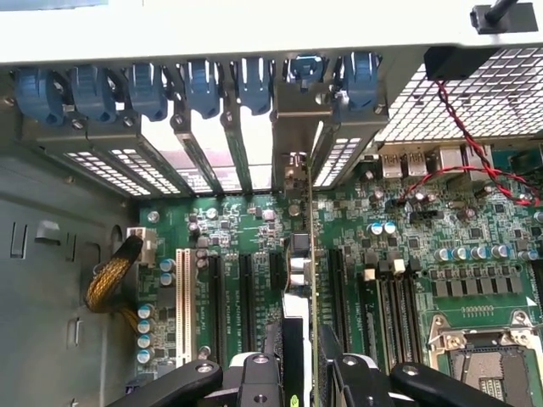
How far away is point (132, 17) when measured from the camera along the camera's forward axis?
0.315 ft

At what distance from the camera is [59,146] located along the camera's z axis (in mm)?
138

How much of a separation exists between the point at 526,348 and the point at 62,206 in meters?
0.29

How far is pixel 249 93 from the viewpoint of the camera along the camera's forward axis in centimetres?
12.4

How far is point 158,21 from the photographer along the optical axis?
9.6 centimetres

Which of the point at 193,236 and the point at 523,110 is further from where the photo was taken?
the point at 193,236

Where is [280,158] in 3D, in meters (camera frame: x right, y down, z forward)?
(0.005, -0.025, 0.173)

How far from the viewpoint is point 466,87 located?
0.497 ft

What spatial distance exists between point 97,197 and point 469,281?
0.808 ft

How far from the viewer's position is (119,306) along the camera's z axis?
204 mm

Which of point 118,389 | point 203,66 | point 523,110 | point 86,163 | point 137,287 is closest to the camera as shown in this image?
point 203,66

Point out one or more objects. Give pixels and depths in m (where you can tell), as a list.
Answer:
- motherboard [424,221]: 0.237 m
- CPU socket [492,355]: 0.219 m
- gpu [308,255]

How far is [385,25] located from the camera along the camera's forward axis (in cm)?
9.7

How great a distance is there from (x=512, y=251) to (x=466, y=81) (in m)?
0.15

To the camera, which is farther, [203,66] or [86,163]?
[86,163]

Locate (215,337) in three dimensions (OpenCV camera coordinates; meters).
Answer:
(-0.037, 0.085, 0.218)

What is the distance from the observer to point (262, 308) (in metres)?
0.23

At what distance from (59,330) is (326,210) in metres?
0.17
